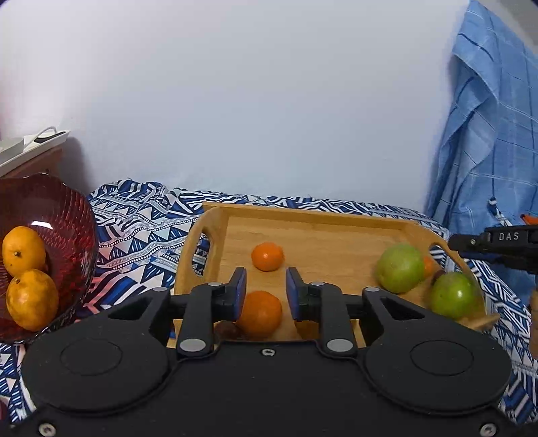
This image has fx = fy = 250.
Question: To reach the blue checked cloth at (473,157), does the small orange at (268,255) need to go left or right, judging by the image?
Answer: Right.

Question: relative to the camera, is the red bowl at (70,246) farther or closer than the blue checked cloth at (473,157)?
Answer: Closer.

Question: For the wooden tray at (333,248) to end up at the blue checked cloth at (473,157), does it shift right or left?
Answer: Right.

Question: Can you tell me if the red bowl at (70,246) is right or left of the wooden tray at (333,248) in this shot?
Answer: Left.

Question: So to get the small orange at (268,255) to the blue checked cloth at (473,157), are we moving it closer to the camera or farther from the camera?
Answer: Farther.

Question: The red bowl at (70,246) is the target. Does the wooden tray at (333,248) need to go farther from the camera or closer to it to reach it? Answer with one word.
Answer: Closer.

